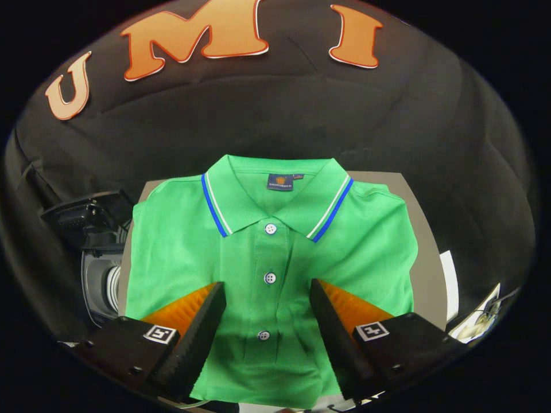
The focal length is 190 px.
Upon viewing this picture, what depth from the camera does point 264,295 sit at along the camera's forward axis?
0.395 ft

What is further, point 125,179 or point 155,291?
point 125,179

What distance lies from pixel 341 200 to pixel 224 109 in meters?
0.45

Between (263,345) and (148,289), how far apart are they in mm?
111

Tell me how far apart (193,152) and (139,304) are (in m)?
0.54

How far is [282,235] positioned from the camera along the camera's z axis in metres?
0.15

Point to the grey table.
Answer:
(426, 270)

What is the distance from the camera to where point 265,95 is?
415 mm

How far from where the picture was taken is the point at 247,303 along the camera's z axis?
117mm

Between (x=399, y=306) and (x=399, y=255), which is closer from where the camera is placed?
(x=399, y=306)

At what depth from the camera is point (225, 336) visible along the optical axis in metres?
0.10

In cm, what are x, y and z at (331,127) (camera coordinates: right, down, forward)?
(18.3, -29.5, 52.8)

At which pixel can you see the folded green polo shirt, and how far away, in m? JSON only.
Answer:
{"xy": [272, 270], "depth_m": 0.132}

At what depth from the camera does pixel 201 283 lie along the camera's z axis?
12.7 centimetres

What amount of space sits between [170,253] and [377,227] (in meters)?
0.20

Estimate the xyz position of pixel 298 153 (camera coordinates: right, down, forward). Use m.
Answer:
(0.079, -0.208, 0.607)

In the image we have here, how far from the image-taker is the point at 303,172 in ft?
0.67

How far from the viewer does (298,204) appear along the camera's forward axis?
0.550 ft

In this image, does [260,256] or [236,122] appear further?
[236,122]
